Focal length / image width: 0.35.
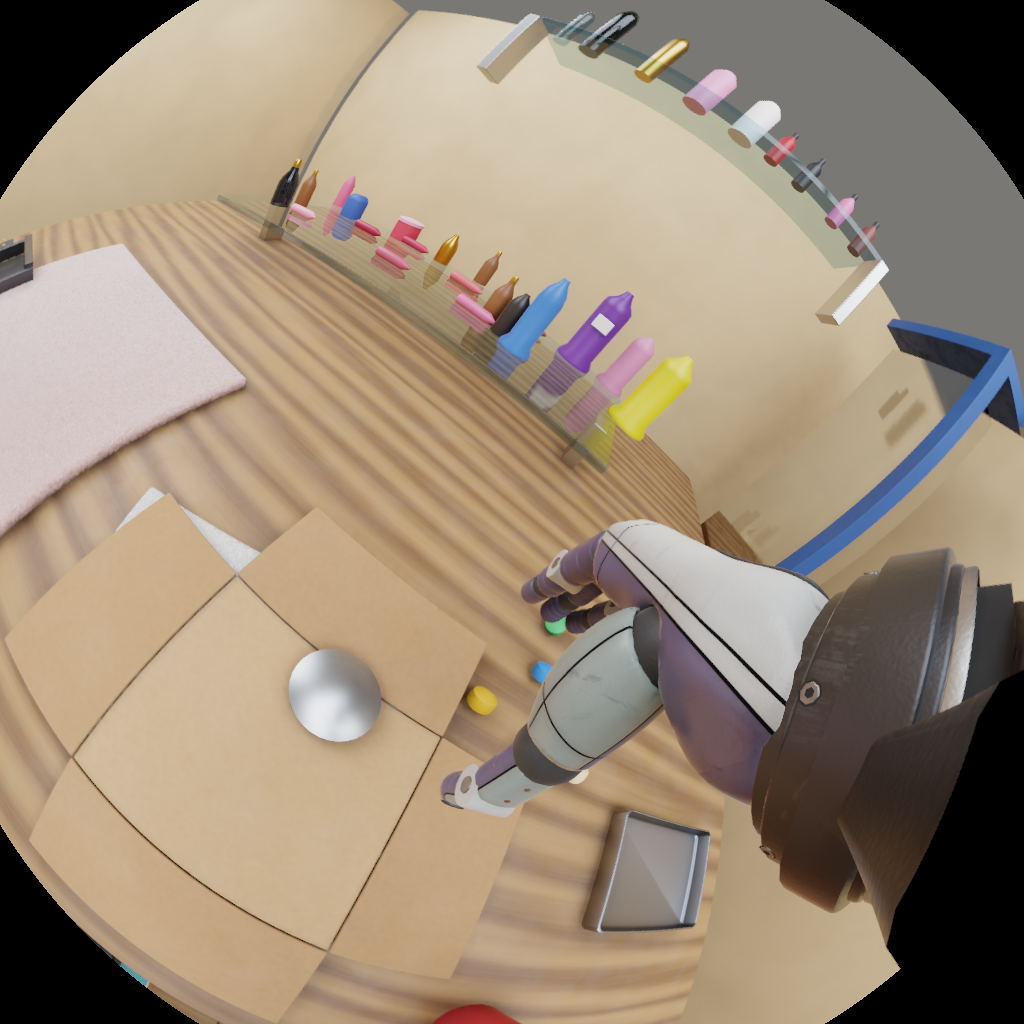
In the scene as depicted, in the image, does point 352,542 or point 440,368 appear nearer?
point 352,542

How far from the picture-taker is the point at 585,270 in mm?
1051

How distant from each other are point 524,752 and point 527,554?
0.36m

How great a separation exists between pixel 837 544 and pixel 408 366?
847 millimetres

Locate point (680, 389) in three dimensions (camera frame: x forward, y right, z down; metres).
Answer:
(0.569, 0.299, -0.217)

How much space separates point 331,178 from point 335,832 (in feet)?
6.87

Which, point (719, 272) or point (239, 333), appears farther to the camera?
point (719, 272)

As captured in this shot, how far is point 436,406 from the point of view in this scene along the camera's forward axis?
0.53 metres

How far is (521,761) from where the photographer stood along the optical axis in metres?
0.08

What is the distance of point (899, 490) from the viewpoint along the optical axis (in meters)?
0.38

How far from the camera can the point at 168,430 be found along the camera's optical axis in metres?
0.24

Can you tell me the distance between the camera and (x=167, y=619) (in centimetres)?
16.0

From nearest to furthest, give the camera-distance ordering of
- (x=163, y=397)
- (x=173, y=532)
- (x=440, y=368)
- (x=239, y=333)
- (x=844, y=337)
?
1. (x=173, y=532)
2. (x=163, y=397)
3. (x=239, y=333)
4. (x=440, y=368)
5. (x=844, y=337)

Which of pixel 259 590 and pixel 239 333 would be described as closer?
pixel 259 590

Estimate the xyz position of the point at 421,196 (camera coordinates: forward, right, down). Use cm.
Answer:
(102.3, -36.1, -125.8)

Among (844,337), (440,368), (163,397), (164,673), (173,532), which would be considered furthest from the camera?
(844,337)

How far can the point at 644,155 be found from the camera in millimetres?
739

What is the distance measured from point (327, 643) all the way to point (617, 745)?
228 mm

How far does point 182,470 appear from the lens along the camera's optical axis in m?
0.23

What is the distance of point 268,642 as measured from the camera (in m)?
0.20

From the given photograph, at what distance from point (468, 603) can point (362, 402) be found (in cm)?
29.6

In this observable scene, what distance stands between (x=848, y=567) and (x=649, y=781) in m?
1.08

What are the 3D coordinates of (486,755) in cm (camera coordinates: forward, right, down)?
(25.9, -2.2, 20.7)
